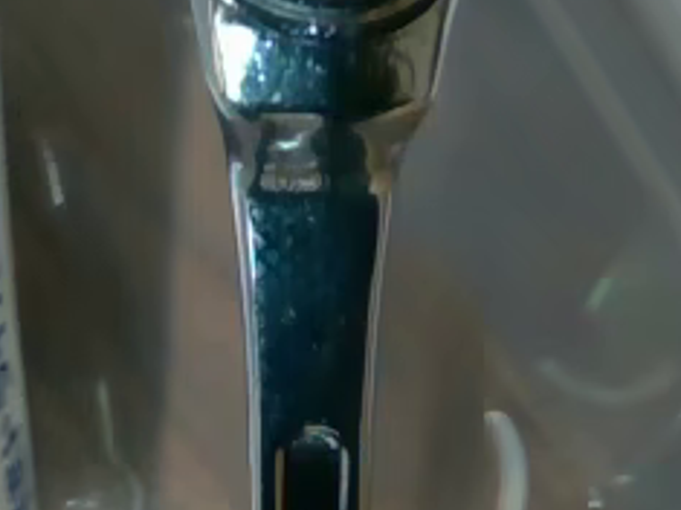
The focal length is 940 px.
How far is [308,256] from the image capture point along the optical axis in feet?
0.24

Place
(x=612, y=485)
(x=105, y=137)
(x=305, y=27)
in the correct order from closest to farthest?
(x=305, y=27) < (x=105, y=137) < (x=612, y=485)

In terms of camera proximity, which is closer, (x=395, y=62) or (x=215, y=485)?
(x=395, y=62)

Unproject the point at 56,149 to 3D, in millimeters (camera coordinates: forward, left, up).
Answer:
(169, 51, 19)

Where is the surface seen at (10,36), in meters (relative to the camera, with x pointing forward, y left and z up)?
(0.164, 0.057, 0.038)

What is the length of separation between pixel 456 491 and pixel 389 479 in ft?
0.06

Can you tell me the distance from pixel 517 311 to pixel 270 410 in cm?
13.7

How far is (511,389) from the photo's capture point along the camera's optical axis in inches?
8.18

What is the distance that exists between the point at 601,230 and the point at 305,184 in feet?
0.50

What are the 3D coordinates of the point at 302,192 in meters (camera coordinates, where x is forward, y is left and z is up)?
(0.070, 0.003, 0.004)

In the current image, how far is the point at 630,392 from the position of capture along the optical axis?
219 millimetres

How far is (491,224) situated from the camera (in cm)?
20.1

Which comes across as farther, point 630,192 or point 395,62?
point 630,192

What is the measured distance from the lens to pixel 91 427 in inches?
6.98

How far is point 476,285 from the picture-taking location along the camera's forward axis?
0.20 meters

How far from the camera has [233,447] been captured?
18.7 cm

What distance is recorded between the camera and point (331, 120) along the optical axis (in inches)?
2.70

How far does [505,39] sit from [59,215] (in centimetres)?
9.6

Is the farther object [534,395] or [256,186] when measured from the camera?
[534,395]

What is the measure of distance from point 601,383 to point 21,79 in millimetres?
140

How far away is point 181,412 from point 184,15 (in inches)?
2.96

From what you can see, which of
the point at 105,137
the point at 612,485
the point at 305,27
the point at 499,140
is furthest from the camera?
the point at 612,485

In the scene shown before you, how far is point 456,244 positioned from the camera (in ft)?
0.65
